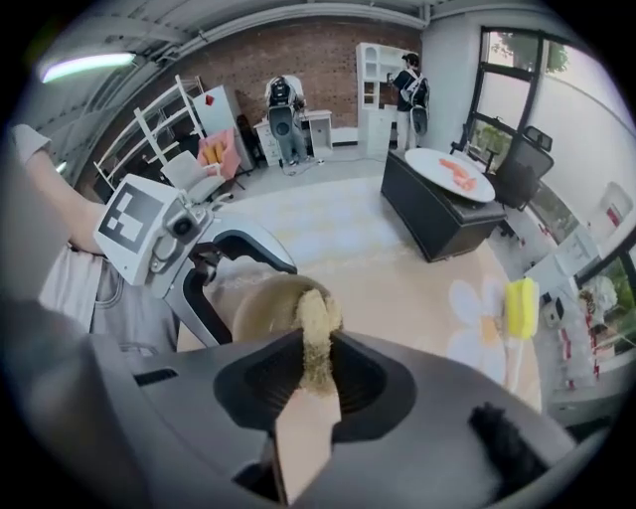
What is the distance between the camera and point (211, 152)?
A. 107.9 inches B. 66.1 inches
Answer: B.
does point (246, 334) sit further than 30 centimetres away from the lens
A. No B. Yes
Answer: A.
